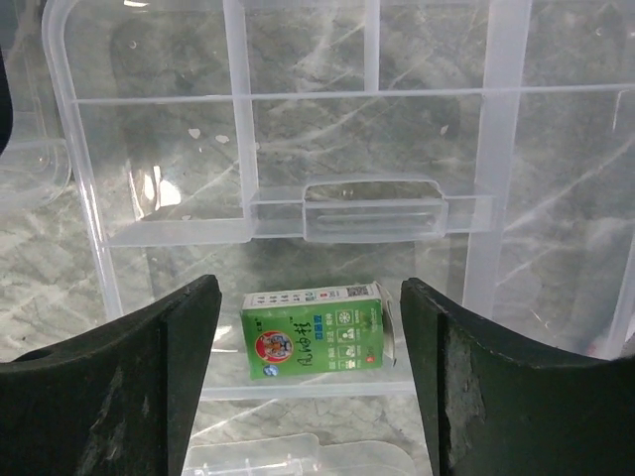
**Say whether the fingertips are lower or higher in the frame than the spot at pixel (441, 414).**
The fingertips are higher in the frame.

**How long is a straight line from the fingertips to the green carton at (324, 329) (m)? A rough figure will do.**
That's about 0.02 m.

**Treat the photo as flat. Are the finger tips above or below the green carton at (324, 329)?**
The finger tips appear above the green carton at (324, 329) in the photo.

